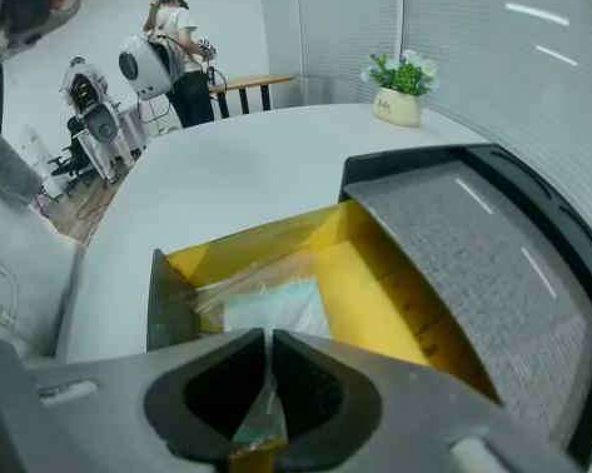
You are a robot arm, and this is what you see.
What is the depth value of the surface at (x=304, y=86), in mm? Roughly is fine.
1548 mm

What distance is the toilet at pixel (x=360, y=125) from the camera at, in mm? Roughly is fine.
Not in this picture

What's the depth of the surface at (x=398, y=144) in this frame, in mm? Roughly is fine.
326 mm

